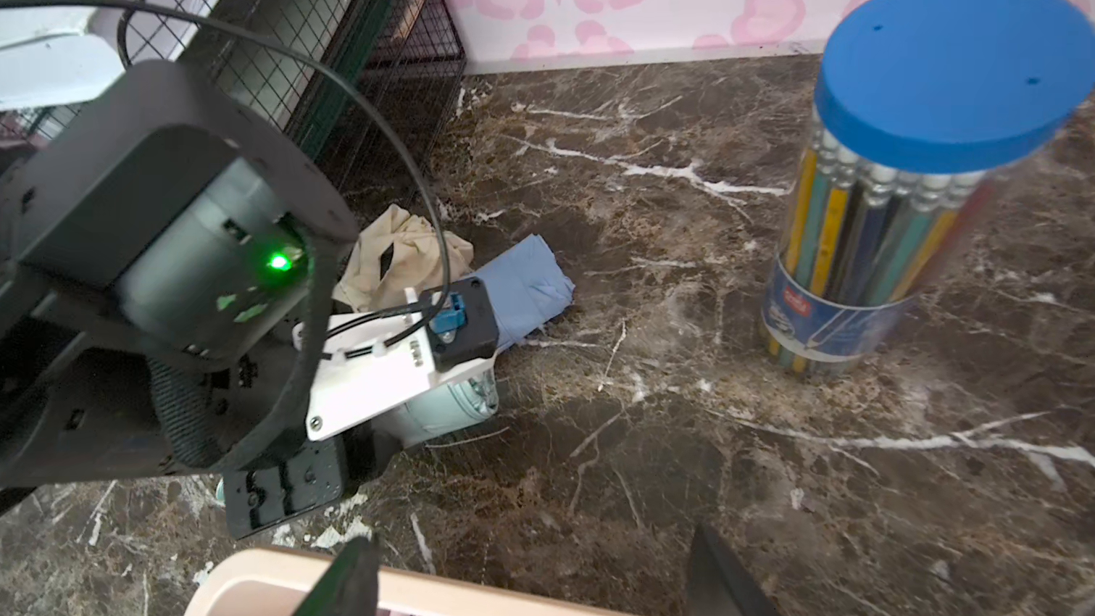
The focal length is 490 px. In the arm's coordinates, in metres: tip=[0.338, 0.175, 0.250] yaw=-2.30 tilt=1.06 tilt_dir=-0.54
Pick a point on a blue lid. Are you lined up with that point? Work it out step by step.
Blue lid: at (962, 65)
Going straight down, the gripper lands at: (639, 601)
Offset right in the picture ≈ 0.131 m
Offset up in the picture ≈ 0.125 m
Picture right, in the arm's axes = (cos(yaw), sin(yaw)) = (cos(-2.30), sin(-2.30)) = (-0.666, -0.746)
Picture up, in the arm's axes = (-sin(yaw), cos(yaw)) = (0.746, -0.666)
Move = offset right × picture right + offset up × picture up = 0.131 × (-0.666, -0.746) + 0.125 × (0.746, -0.666) = (0.006, -0.181) m
New position = tip + move = (0.338, 0.175) + (0.006, -0.181) = (0.344, -0.006) m
Length of the move = √(0.006² + (-0.181)²) = 0.181 m
Lined up (within 0.02 m)? 0.181 ≥ 0.02, so no
